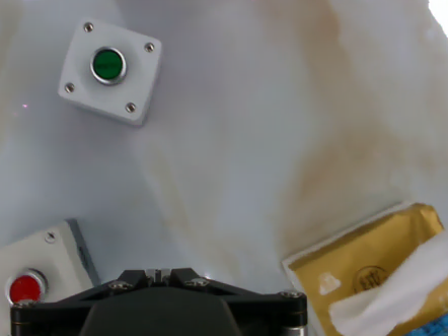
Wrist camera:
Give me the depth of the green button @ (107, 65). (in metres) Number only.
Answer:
0.367
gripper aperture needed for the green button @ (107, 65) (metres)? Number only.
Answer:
0.027
